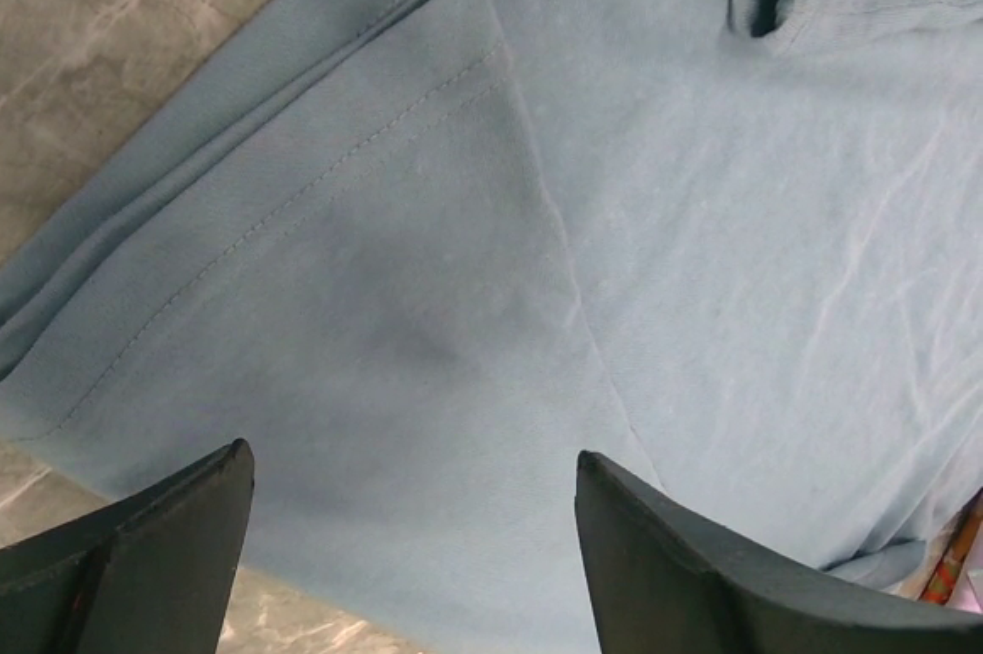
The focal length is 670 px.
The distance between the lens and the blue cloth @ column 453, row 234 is 18.4 cm.
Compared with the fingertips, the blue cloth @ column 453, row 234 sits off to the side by 0.9 cm to the right.
